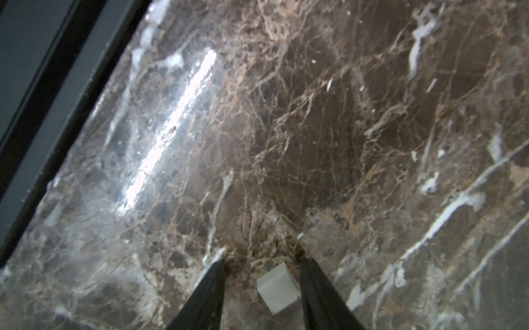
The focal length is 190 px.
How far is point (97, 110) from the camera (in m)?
0.083
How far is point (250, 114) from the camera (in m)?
0.089
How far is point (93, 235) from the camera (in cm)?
9.0
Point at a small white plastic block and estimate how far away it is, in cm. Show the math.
Position in the image: (277, 288)
Edge pixels: (262, 299), (294, 278)
Span in pixels = sqrt((294 - 262)^2 + (299 - 278)^2) = 38 px
True span ≈ 2.0 cm
Depth = focal length * true span / span in pixels = 190 * 2.0 / 38 = 10.0 cm
